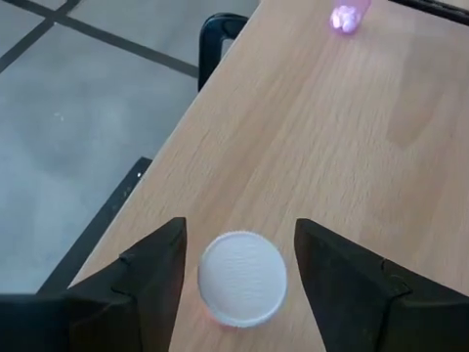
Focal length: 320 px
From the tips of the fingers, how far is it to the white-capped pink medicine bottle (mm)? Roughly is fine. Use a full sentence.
The Euclidean distance from the gripper fingertips to the white-capped pink medicine bottle is 24 millimetres.
